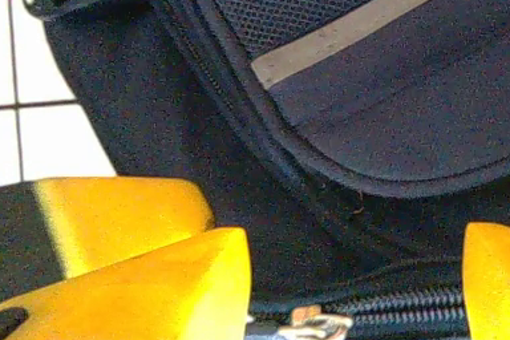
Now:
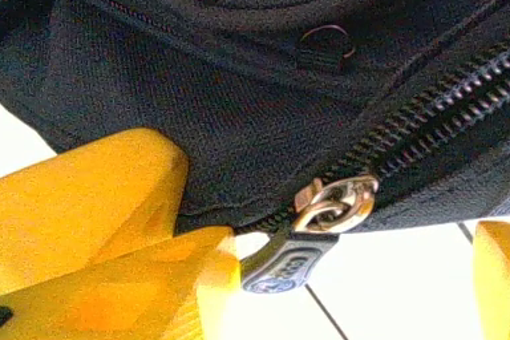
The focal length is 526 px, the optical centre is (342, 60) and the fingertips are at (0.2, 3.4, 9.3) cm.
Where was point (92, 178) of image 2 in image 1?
[145, 204]
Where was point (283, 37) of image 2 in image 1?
[326, 183]
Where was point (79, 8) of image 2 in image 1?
[162, 41]
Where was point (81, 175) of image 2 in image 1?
[139, 199]
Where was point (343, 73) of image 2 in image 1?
[347, 222]
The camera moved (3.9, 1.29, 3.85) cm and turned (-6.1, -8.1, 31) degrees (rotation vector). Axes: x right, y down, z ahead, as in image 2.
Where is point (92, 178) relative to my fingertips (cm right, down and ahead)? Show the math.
Match in image 1: (145, 204)
Lens distortion: small
Corrected for the turn = (145, 204) rotated by (6.1, 8.1, -31) degrees = (308, 201)
Shift in x = 308 - 92 = 216 px
Pixels from centre = 308 - 342 = -34 px
Depth = (focal length · move right - pixels from centre · move ahead) / shift = (526 · 3.9 - (-34) · 3.85) / 216 = (2051.4 - (-130.9)) / 216 = 2182.3 / 216 = 10.1 cm
Right of the camera = (x - centre x) · depth / focal length = (92 - 342) · 10.1 / 526 = -4.8 cm
Down from the camera = (y - centre y) · depth / focal length = (178 - 60) · 10.1 / 526 = 2.3 cm
Offset = (right, down, depth) - fingertips = (-4.8, 2.3, 10.1) - (0.2, 3.4, 9.3) = (-5.0, -1.1, 0.8) cm
Would closing now pinch that exact spot? no
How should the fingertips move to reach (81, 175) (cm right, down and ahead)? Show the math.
Match in image 1: (139, 199)
Lens distortion: small
Corrected for the turn = (139, 199) rotated by (6.1, 8.1, -31) degrees = (300, 199)
Shift in x = 300 - 81 = 219 px
Pixels from centre = 300 - 342 = -42 px
Depth = (focal length · move right - pixels from centre · move ahead) / shift = (526 · 3.9 - (-42) · 3.85) / 219 = (2051.4 - (-161.7)) / 219 = 2213.1 / 219 = 10.1 cm
Right of the camera = (x - centre x) · depth / focal length = (81 - 342) · 10.1 / 526 = -5.0 cm
Down from the camera = (y - centre y) · depth / focal length = (175 - 60) · 10.1 / 526 = 2.2 cm
Offset = (right, down, depth) - fingertips = (-5.0, 2.2, 10.1) - (0.2, 3.4, 9.3) = (-5.2, -1.2, 0.8) cm
Would closing now pinch that exact spot? no
